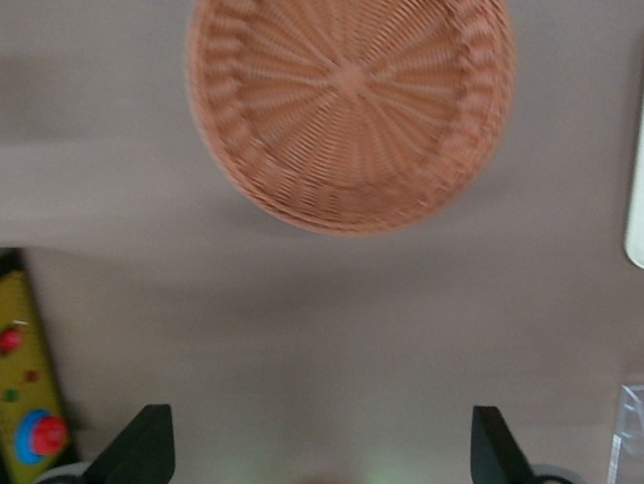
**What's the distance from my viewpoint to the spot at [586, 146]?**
20.2 inches

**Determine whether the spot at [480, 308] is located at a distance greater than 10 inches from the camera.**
Yes

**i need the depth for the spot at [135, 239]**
22.8 inches

